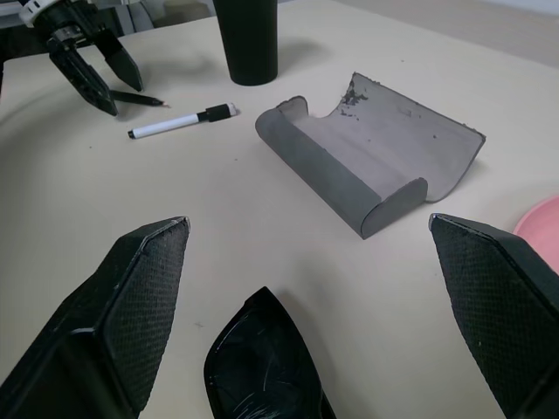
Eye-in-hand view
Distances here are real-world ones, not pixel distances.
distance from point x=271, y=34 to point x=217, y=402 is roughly 37.4 centimetres
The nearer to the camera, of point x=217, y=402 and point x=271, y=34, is point x=217, y=402.
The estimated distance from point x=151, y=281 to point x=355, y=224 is 17.8 centimetres.
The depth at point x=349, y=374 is 17.0 centimetres.
